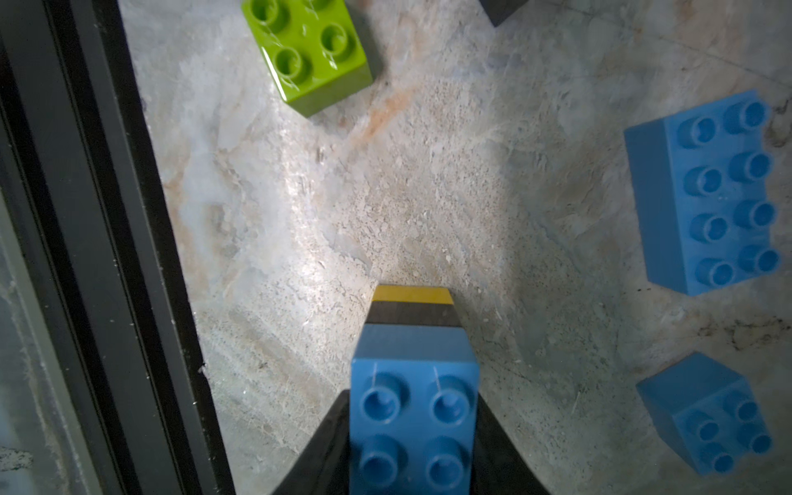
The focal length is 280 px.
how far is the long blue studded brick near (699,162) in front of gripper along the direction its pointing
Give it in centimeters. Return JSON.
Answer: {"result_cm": 3.5}
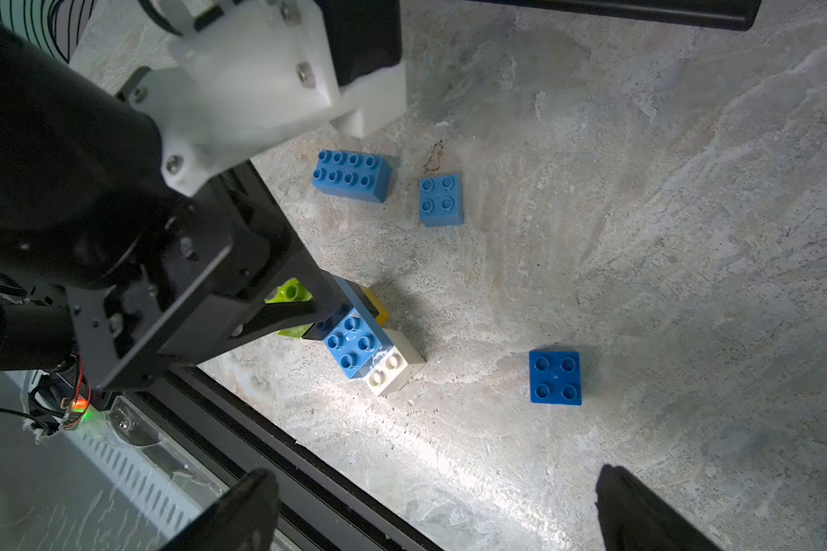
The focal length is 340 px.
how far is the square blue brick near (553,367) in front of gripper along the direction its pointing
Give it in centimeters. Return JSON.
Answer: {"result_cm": 11.7}
